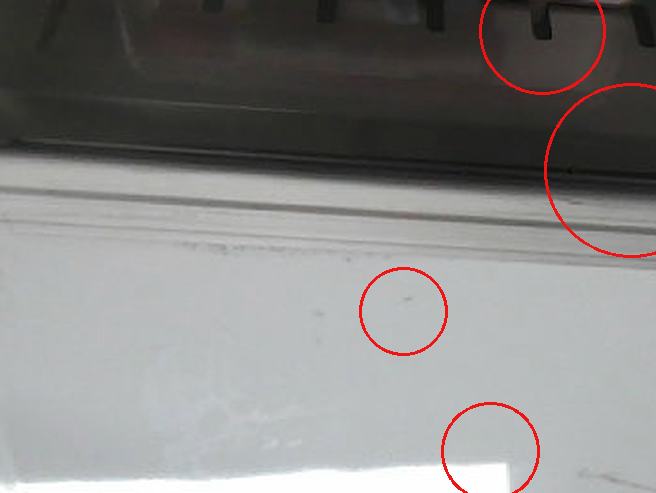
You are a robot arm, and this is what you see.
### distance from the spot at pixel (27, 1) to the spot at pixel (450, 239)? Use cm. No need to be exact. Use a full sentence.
The vector from the spot at pixel (27, 1) to the spot at pixel (450, 239) has a length of 18 cm.

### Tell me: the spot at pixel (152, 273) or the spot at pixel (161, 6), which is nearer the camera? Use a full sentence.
Of the spot at pixel (152, 273) and the spot at pixel (161, 6), the one in front from the camera's view is the spot at pixel (152, 273).

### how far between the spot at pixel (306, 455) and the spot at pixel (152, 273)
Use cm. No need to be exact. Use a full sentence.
The distance of the spot at pixel (306, 455) from the spot at pixel (152, 273) is about 6 cm.

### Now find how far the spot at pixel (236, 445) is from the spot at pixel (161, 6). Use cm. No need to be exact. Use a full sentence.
distance from the spot at pixel (161, 6) to the spot at pixel (236, 445) is roughly 17 cm

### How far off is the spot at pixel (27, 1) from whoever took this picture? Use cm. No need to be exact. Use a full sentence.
The camera is separated from the spot at pixel (27, 1) by 32 cm.

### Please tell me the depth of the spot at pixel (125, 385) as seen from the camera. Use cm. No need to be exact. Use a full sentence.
The z-distance from the camera to the spot at pixel (125, 385) is 24 cm.

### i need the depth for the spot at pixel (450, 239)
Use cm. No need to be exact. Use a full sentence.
The spot at pixel (450, 239) is at a depth of 23 cm.

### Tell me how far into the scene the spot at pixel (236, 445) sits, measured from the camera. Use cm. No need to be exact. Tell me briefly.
The depth of the spot at pixel (236, 445) is 24 cm.

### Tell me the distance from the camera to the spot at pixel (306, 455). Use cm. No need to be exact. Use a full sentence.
Seen from the camera, the spot at pixel (306, 455) lies at a depth of 24 cm.

